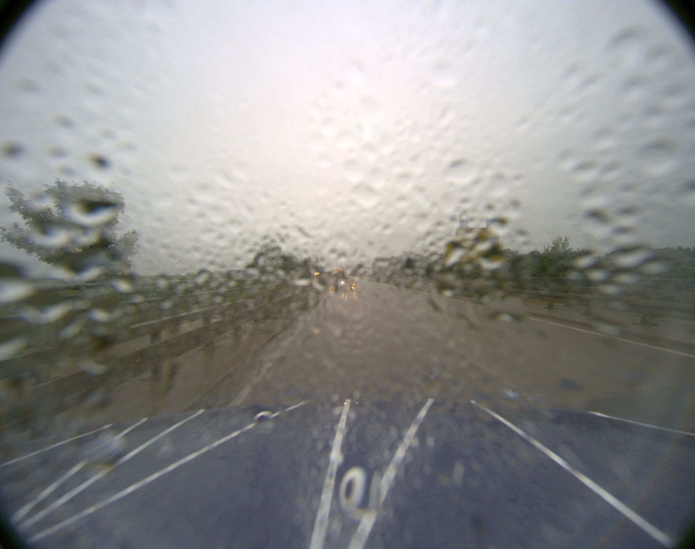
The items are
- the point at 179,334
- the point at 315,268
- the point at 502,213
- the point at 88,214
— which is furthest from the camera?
the point at 315,268

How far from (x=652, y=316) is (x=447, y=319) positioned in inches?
185

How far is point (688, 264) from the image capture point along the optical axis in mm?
10523

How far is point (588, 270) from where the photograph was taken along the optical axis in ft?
56.1

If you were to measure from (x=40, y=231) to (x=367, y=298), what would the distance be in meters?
15.4

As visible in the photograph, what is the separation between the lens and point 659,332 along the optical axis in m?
5.65

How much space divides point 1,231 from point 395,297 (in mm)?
18144

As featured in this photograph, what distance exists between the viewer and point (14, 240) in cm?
922

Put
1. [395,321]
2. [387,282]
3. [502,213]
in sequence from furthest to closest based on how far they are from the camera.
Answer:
[387,282]
[502,213]
[395,321]

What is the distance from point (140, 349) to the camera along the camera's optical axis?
3.23 meters

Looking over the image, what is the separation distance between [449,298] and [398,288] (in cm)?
1269

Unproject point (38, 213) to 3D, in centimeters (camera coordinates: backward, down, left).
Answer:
(-875, -228, 1112)

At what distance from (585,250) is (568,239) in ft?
5.50

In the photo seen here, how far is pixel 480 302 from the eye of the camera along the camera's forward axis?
12117 millimetres

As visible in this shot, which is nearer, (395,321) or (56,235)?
(395,321)

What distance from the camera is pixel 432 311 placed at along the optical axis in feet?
34.2

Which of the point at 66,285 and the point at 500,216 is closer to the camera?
the point at 66,285

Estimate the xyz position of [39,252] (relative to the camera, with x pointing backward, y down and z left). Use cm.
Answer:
(-960, -98, 1216)

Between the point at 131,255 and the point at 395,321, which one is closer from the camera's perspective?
the point at 395,321

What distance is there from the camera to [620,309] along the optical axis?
6132mm

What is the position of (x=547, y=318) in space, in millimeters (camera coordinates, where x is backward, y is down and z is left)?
(-7824, 1308, -6376)

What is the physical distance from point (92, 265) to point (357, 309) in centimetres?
1174

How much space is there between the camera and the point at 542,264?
767 inches
